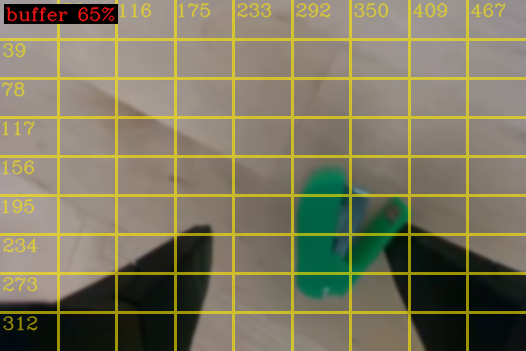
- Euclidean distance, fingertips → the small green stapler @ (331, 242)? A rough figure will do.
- 0.01m
